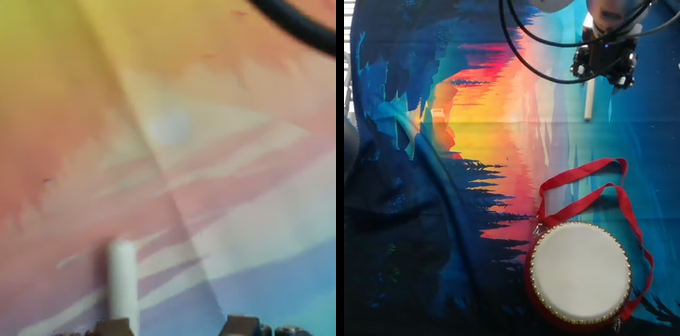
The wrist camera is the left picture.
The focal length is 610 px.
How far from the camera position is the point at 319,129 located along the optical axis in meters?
0.327

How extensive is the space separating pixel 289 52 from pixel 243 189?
7.7 cm

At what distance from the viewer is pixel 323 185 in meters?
0.328

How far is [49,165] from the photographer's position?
31.2 cm

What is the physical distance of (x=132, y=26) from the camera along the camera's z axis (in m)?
0.314

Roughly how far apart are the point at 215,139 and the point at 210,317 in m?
0.094

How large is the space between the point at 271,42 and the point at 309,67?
24 mm

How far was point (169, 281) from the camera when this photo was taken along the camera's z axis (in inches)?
12.64

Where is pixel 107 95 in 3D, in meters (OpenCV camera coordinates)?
(-0.031, -0.037, 0.314)

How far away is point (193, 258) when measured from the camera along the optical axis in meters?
0.322

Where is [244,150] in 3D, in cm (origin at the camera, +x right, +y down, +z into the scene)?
(4.0, -0.9, 32.3)

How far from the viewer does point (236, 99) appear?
322 millimetres

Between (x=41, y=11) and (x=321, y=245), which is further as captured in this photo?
(x=321, y=245)

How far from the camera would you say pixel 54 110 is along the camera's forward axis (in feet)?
1.022

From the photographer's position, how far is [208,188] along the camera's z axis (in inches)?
12.66

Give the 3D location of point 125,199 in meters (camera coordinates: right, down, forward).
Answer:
(-0.022, 0.016, 0.317)

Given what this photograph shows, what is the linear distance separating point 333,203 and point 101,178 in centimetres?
12.5

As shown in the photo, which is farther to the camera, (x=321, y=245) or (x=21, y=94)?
(x=321, y=245)

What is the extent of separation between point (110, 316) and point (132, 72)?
12.4cm

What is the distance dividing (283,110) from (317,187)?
0.148 feet
